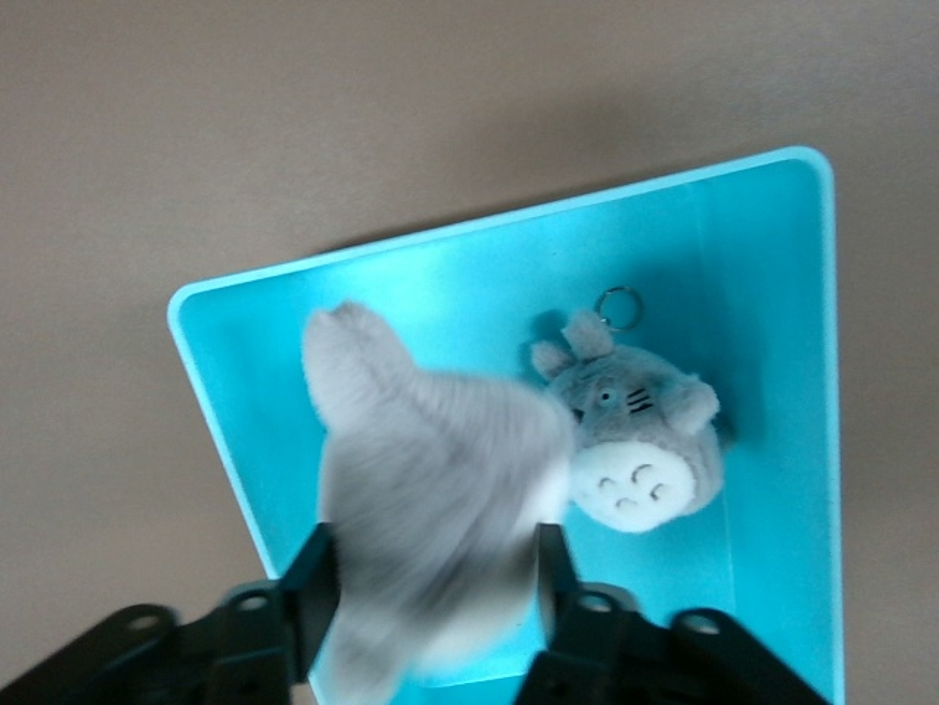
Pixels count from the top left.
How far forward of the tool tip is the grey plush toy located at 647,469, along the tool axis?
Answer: 94 mm
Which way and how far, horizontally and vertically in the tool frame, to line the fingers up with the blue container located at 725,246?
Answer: 132 mm to the right, 107 mm up
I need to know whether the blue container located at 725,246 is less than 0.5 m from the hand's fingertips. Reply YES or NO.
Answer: YES
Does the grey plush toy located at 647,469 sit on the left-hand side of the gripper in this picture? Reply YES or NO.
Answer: NO
